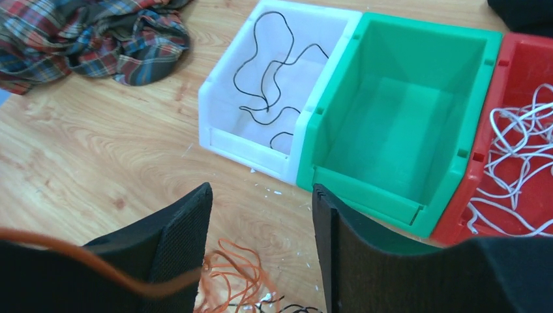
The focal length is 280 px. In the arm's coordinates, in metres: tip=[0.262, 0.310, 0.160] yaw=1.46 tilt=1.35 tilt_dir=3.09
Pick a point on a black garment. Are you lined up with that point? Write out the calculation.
Black garment: at (525, 14)
Spot straight below the gripper: (301, 241)
Offset right in the image ≈ 0.251 m
Offset up in the image ≈ 0.217 m
Image right, in the arm's axes = (cos(yaw), sin(yaw)) = (cos(1.46), sin(1.46)) = (0.111, 0.994)
Image up, in the arm's axes = (-sin(yaw), cos(yaw)) = (-0.994, 0.111)
Move = offset right × image right + offset up × image up = 0.251 × (0.111, 0.994) + 0.217 × (-0.994, 0.111) = (-0.188, 0.274) m
Target = tip + move = (0.262, 0.310) + (-0.188, 0.274) = (0.074, 0.584) m
Length of the move = √((-0.188)² + 0.274²) = 0.332 m
Lined up (within 0.02 m)? 0.332 ≥ 0.02, so no
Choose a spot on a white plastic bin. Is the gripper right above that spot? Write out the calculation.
White plastic bin: at (235, 137)
Spot straight below the gripper: (301, 241)
Offset right in the image ≈ -0.058 m
Offset up in the image ≈ 0.098 m
Image right, in the arm's axes = (cos(yaw), sin(yaw)) = (cos(1.46), sin(1.46)) = (0.111, 0.994)
Image up, in the arm's axes = (-sin(yaw), cos(yaw)) = (-0.994, 0.111)
Move = offset right × image right + offset up × image up = -0.058 × (0.111, 0.994) + 0.098 × (-0.994, 0.111) = (-0.104, -0.047) m
Target = tip + move = (0.262, 0.310) + (-0.104, -0.047) = (0.158, 0.263) m
Length of the move = √((-0.104)² + (-0.047)²) = 0.114 m
Lined up (within 0.02 m)? 0.114 ≥ 0.02, so no
